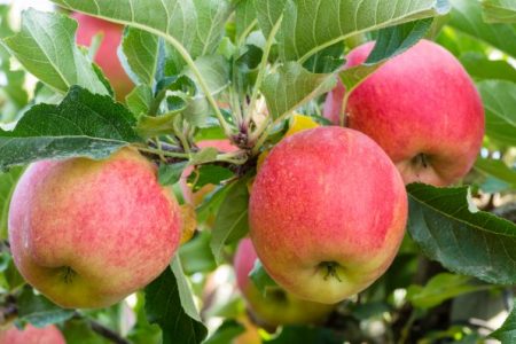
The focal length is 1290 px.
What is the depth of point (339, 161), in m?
0.584
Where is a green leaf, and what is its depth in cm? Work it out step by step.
Position in the image: (385, 51)
Endpoints: (343, 83), (430, 18)
Apparent size = √((430 - 343)² + (83 - 18)²) = 109 px
Physical size ≈ 5.2 cm
Depth = focal length · physical size / apparent size = 1290 · 5.2 / 109 = 61.5 cm
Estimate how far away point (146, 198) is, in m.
0.582
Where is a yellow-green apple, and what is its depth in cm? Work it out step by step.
Position in the image: (327, 213)
Endpoints: (318, 301), (336, 126)
Apparent size = √((336 - 318)² + (301 - 126)²) = 176 px
Physical size ≈ 7.9 cm
Depth = focal length · physical size / apparent size = 1290 · 7.9 / 176 = 57.9 cm
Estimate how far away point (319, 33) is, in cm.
60.0
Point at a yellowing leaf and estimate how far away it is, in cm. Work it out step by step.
Position in the image: (188, 223)
Endpoints: (186, 242), (189, 204)
Apparent size = √((189 - 186)² + (242 - 204)²) = 38 px
Physical size ≈ 1.8 cm
Depth = focal length · physical size / apparent size = 1290 · 1.8 / 38 = 61.1 cm
